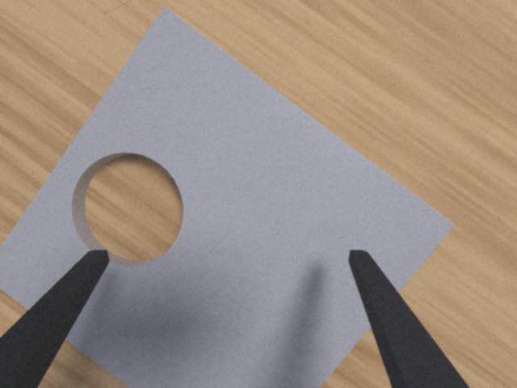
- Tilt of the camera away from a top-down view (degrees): 5
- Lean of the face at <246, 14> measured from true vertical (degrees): 90
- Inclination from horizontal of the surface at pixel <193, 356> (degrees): 0
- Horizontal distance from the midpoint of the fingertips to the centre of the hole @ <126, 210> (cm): 5
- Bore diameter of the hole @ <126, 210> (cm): 5
